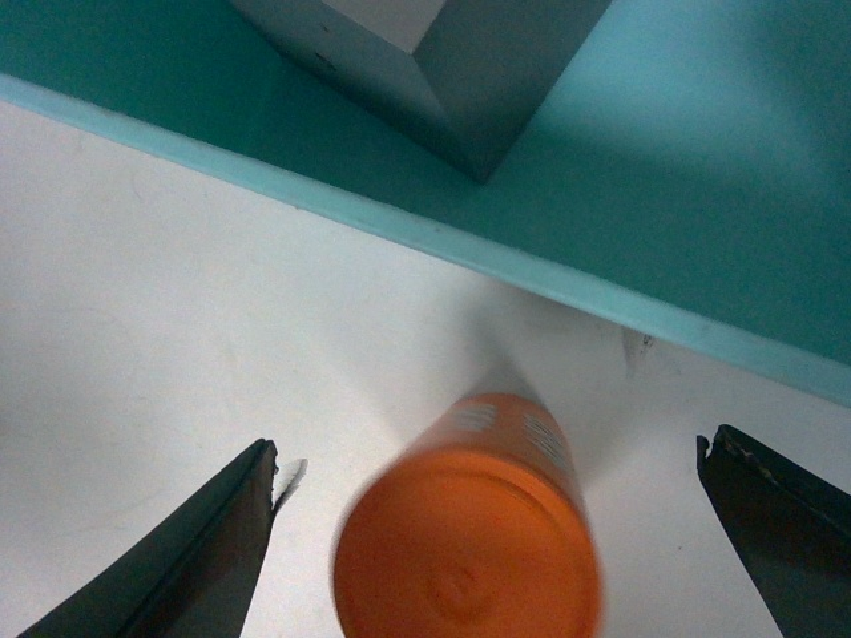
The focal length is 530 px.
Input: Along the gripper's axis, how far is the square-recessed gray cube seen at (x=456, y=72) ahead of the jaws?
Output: 4 cm
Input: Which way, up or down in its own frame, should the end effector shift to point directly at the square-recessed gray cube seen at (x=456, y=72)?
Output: up
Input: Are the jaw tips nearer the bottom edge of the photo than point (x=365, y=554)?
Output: no
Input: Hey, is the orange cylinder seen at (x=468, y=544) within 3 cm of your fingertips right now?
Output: yes
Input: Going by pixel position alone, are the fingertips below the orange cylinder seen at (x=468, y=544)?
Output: no
